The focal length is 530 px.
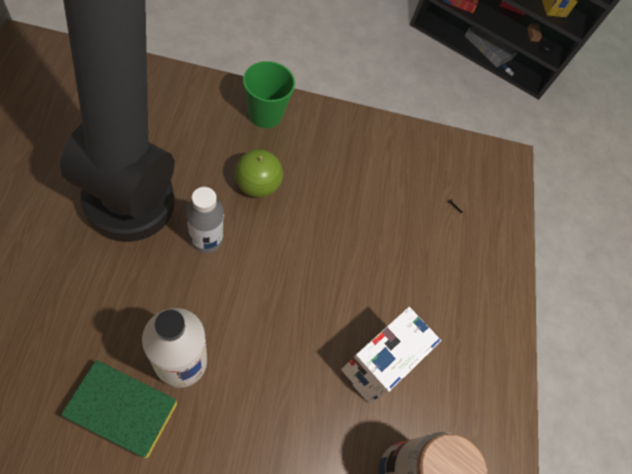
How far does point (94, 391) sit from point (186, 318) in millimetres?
174

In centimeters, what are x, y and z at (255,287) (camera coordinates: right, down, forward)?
(-8.7, 7.2, 74.7)

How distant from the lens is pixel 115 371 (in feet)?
2.111

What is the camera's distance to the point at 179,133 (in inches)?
32.98

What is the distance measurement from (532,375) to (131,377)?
1.796 ft

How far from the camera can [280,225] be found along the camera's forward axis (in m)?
0.796

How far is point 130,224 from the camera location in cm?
72.0

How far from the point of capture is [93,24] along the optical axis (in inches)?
18.65

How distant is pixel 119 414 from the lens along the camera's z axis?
2.046 ft

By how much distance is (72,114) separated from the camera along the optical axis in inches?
32.34

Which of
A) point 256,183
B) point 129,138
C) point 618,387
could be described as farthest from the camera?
point 618,387

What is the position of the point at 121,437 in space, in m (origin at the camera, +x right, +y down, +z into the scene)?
(-0.229, 0.237, 0.613)

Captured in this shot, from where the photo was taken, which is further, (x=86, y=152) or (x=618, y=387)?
(x=618, y=387)

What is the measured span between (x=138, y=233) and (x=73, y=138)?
154mm

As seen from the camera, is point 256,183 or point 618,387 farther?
point 618,387

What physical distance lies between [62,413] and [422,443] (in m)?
0.415

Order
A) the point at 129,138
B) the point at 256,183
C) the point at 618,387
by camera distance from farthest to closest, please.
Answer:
the point at 618,387 → the point at 256,183 → the point at 129,138

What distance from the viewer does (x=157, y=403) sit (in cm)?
63.6

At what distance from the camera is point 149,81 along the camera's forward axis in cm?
87.3

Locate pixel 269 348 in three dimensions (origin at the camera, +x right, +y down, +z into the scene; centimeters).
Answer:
(-6.4, 15.1, 71.3)

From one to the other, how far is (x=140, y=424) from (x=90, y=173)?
0.311m

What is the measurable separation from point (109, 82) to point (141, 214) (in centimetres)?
20.8
